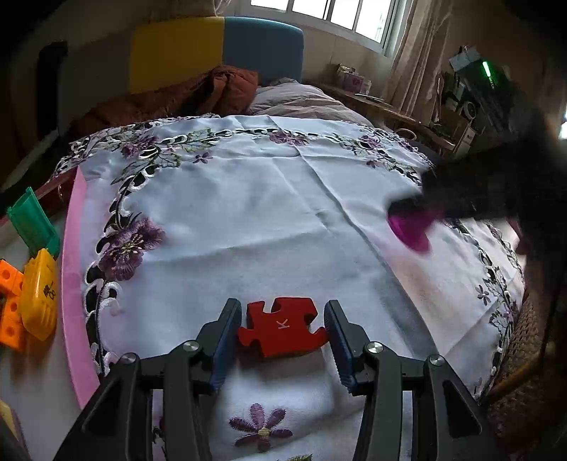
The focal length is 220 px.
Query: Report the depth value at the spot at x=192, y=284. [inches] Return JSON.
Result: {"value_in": 5.1}
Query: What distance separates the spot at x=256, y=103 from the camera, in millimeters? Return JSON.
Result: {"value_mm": 535}
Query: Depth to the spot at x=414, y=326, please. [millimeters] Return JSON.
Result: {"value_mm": 131}
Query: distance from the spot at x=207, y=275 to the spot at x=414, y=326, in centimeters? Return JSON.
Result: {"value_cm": 15.1}
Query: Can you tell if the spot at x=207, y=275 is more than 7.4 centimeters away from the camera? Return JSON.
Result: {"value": true}
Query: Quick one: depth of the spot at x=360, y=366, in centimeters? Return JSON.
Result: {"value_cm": 6.8}
